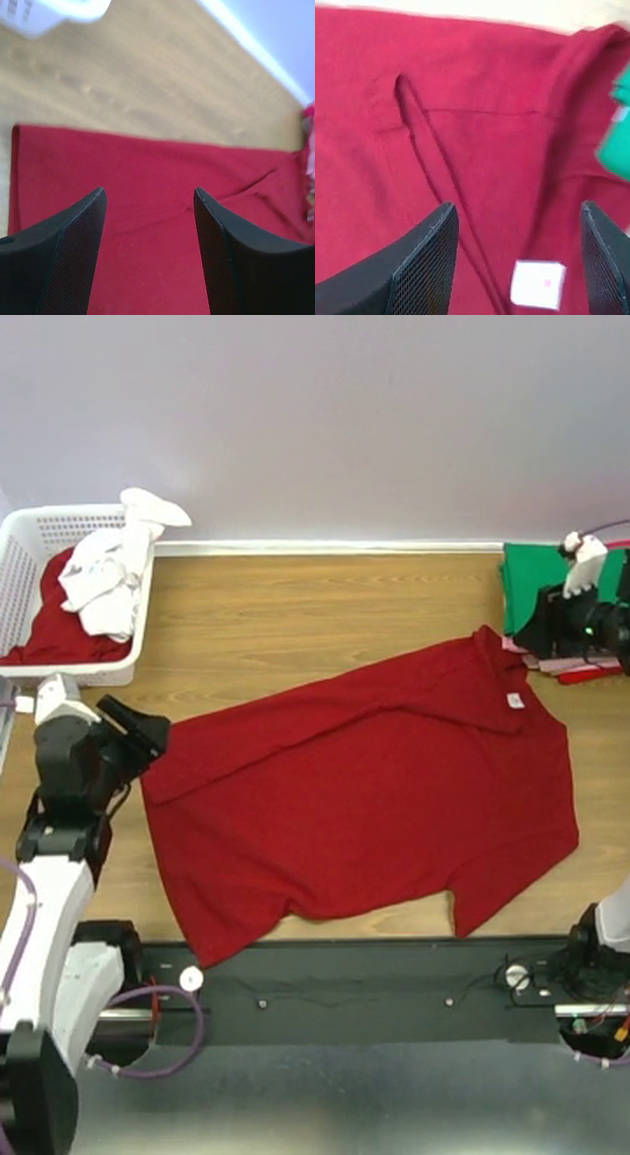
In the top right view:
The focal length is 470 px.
Along the camera's viewing axis, the label at 538,286 is 10.5 inches out.
Side to side, the width of the label at 538,286 is about 1.2 inches.
